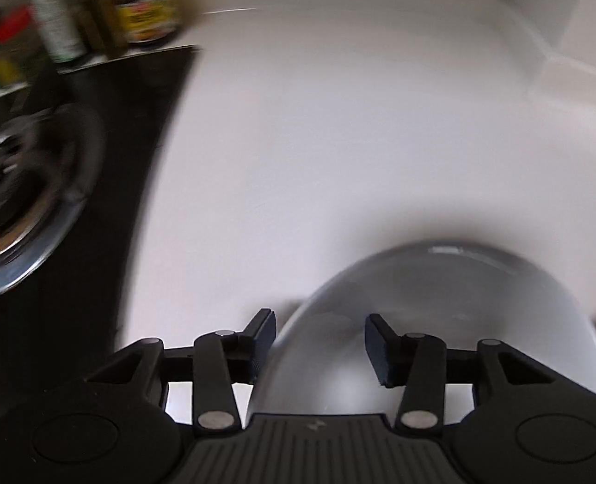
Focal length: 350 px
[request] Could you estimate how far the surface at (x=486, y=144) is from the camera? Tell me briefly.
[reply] 22.5cm.
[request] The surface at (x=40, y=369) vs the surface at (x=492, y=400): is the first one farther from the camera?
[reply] yep
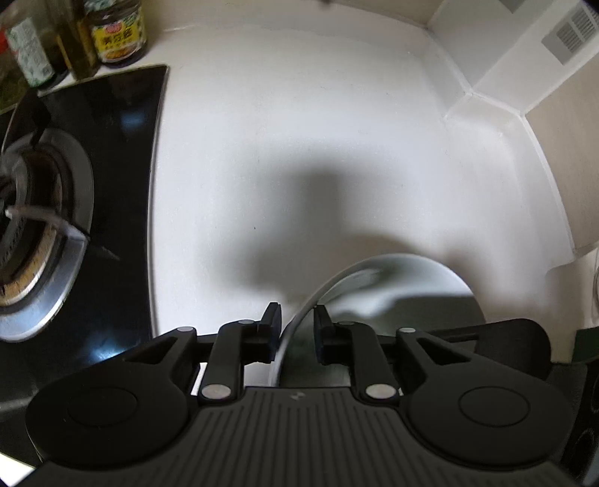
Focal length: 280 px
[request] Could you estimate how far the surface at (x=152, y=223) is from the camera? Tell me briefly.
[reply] 19.0cm.
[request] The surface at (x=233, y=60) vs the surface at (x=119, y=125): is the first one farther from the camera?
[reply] yep
